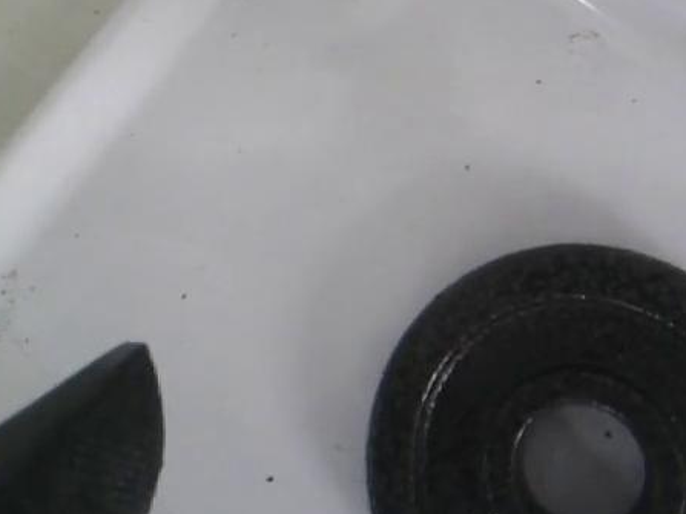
<question>relative position of the tray seen at (266, 79) wrt fingertips in gripper coords
1) right 4.8 cm, down 2.9 cm, forward 9.8 cm 2) left 4.8 cm, up 2.9 cm, forward 9.8 cm 3) left 4.8 cm, down 2.9 cm, forward 9.8 cm 4) right 4.8 cm, up 2.9 cm, forward 9.8 cm</question>
<answer>2</answer>
<question>Tell me how much farther the gripper must advance to line up with the black plate seen at (465, 401).
1) 5.0 cm 2) 3.4 cm 3) 2.3 cm</question>
<answer>2</answer>
<question>what's the in-plane offset to the black plate seen at (465, 401) from the tool tip's line
1) right 0.3 cm, up 2.6 cm 2) right 0.3 cm, down 2.6 cm</question>
<answer>2</answer>
